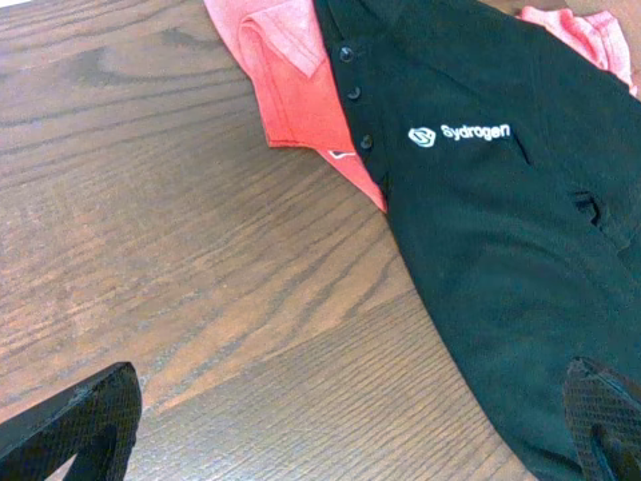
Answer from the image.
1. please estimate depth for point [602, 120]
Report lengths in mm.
366 millimeters
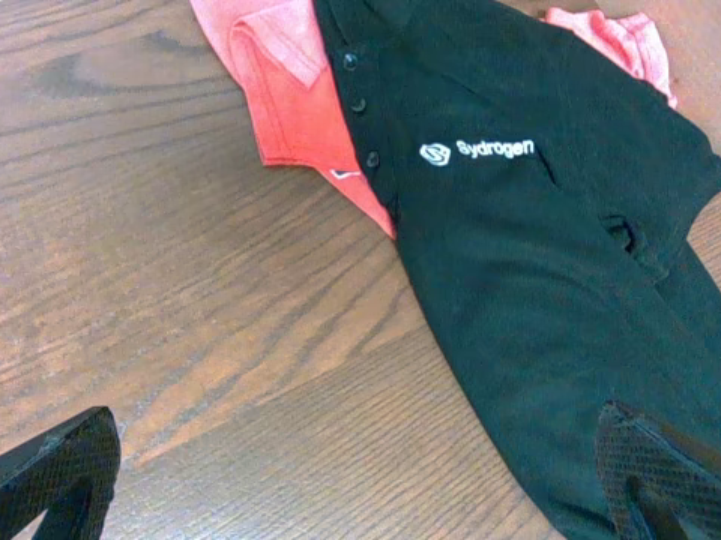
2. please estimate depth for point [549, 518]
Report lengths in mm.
307 millimeters
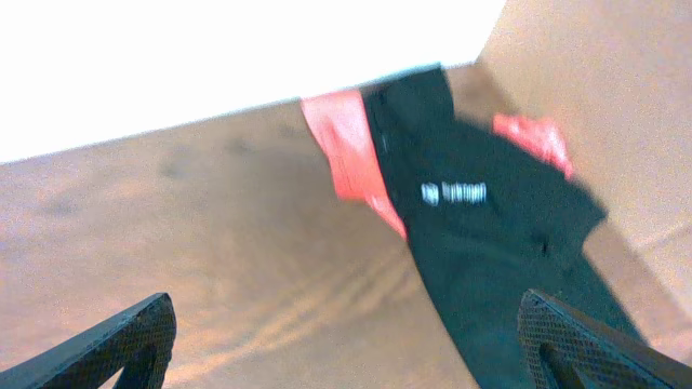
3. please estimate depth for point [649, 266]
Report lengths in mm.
460 millimeters
